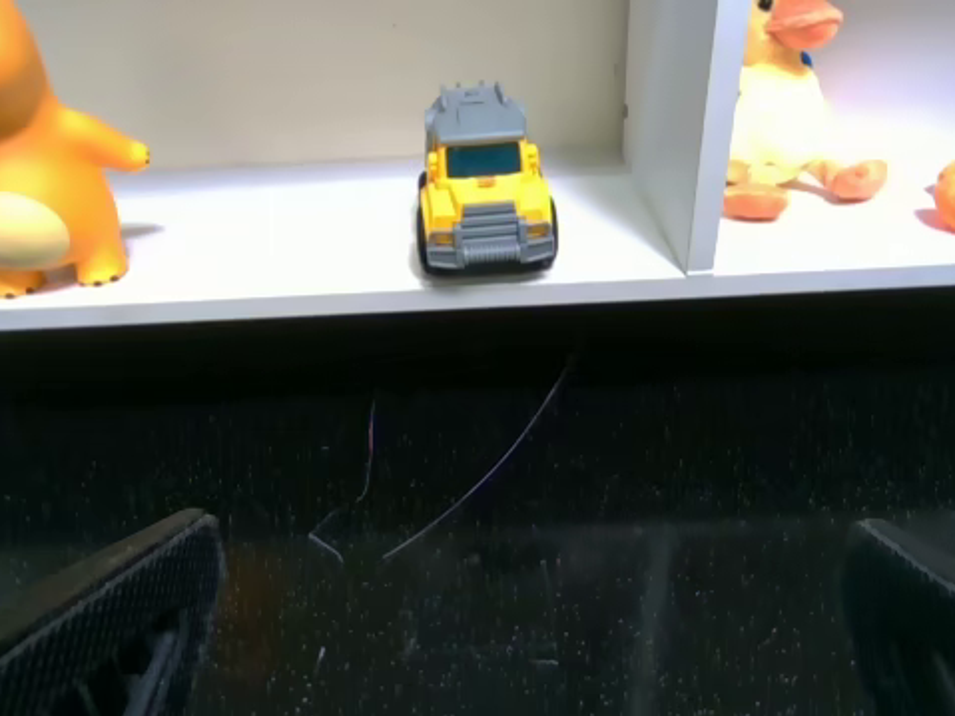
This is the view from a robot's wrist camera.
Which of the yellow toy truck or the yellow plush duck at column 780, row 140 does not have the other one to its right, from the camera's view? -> the yellow plush duck
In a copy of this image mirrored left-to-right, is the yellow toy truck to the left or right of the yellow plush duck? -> right
